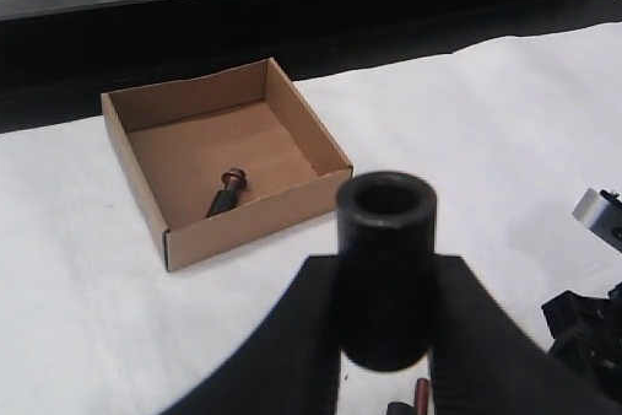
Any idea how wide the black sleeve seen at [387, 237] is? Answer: 1.7 cm, roughly.
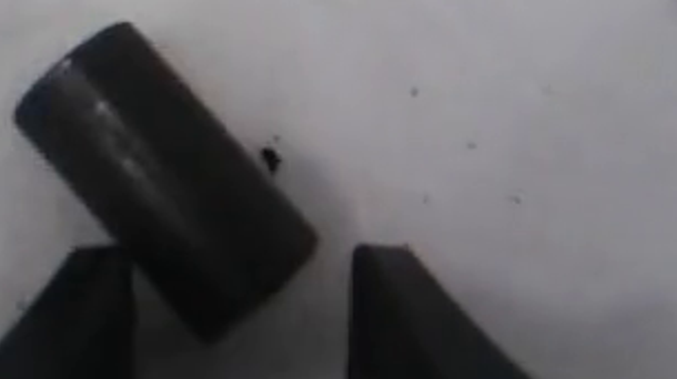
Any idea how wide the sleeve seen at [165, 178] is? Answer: 1.7 cm, roughly.
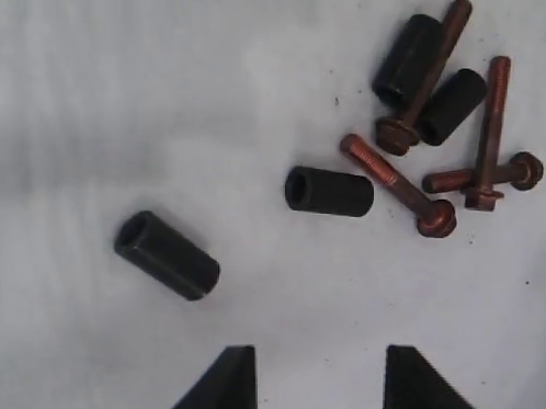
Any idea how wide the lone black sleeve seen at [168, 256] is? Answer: 1.7 cm, roughly.
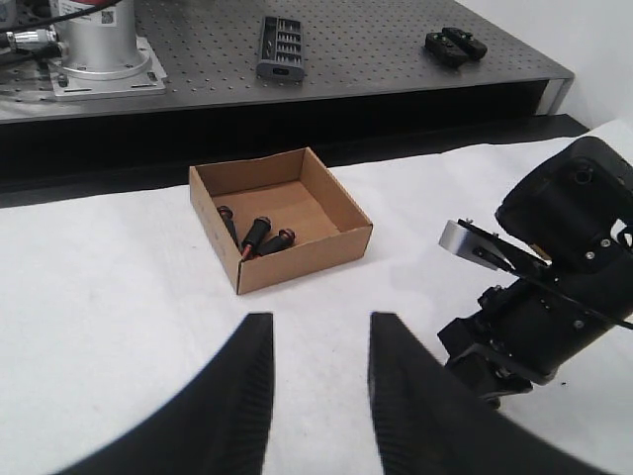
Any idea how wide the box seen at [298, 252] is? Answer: 15.8 cm, roughly.
